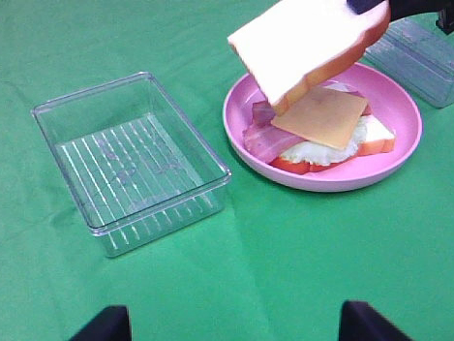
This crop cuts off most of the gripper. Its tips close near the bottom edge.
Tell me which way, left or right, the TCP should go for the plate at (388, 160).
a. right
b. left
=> a
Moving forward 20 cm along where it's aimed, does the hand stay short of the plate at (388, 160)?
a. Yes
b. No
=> a
